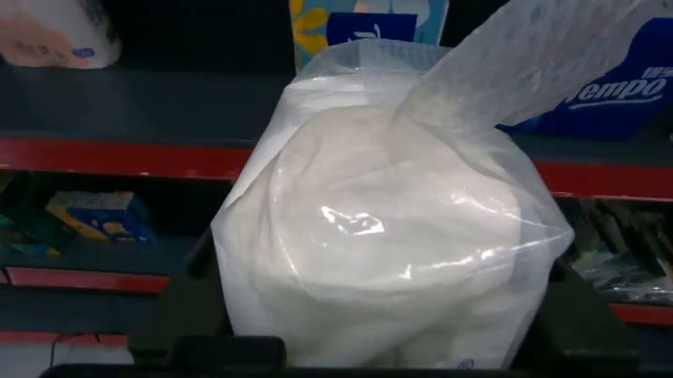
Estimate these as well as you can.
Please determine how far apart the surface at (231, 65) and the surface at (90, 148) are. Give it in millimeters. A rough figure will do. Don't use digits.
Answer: Two hundred three millimetres
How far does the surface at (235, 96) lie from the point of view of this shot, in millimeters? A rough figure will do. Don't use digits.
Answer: Four hundred thirty-eight millimetres
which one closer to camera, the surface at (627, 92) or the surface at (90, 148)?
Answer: The surface at (627, 92)
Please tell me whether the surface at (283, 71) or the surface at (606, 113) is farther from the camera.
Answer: The surface at (283, 71)
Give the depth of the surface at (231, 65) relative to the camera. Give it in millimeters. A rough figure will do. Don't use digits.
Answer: Four hundred seventy-four millimetres
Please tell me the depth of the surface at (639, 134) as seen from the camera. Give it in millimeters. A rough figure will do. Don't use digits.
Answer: Three hundred ninety-one millimetres
